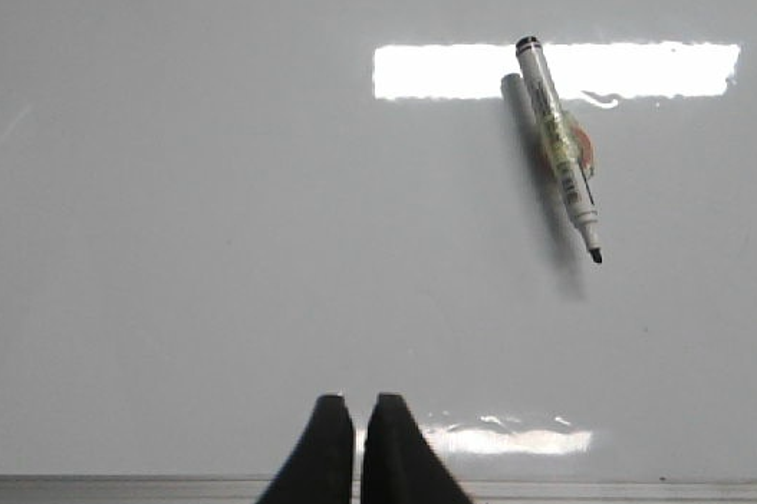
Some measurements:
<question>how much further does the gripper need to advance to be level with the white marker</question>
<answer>28.1cm</answer>
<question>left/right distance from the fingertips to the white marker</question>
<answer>11.2cm to the right</answer>
